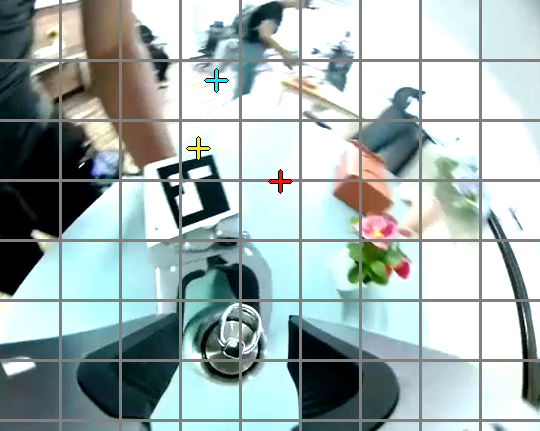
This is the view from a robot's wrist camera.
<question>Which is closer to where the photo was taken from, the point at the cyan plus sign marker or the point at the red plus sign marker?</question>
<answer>point at the red plus sign marker</answer>
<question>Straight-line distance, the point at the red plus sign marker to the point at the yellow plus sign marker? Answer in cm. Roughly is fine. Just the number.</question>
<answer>21</answer>
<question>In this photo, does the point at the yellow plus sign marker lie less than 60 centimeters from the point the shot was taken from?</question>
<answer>Yes.</answer>
